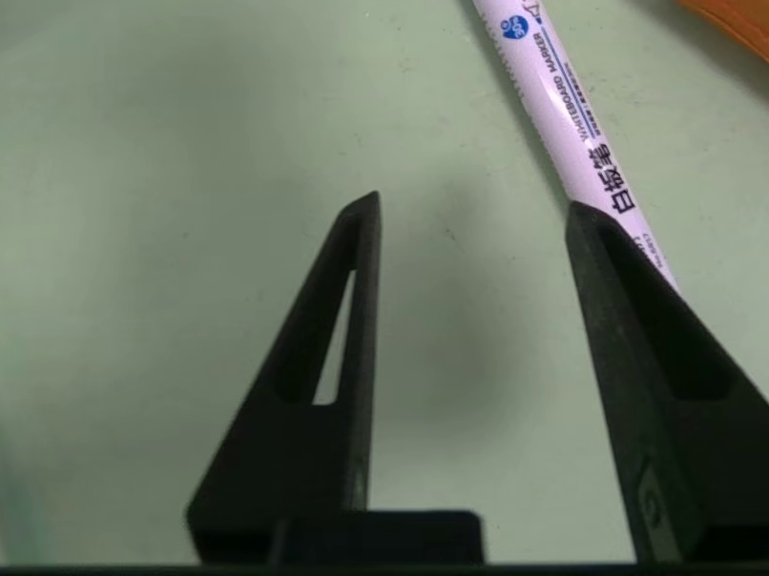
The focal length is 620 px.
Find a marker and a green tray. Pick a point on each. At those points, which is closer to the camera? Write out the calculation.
Marker: pixel (510, 7), depth: about 16.1 cm
Green tray: pixel (154, 67), depth: about 18.8 cm
Comparison: 16.1 < 18.8
Answer: marker
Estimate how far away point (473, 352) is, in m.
0.178
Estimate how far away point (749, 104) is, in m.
0.169
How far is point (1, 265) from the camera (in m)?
0.194
